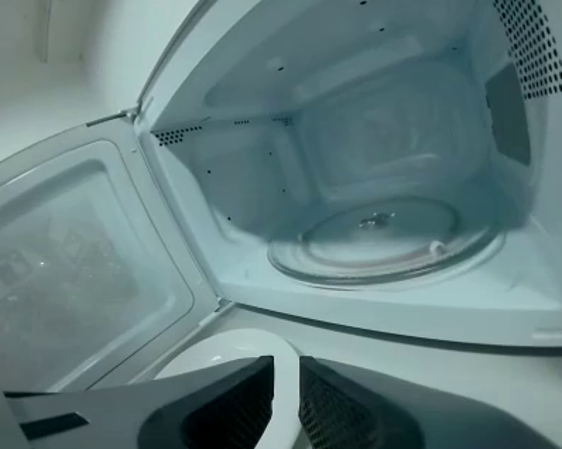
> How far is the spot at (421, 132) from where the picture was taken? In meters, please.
About 0.271 meters.
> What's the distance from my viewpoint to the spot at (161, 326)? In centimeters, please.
About 18.6 centimeters.
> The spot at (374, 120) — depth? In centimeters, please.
About 30.6 centimeters.
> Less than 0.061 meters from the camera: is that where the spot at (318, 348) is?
No.
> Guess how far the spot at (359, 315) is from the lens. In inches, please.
About 5.2 inches.
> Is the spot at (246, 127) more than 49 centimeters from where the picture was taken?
No.
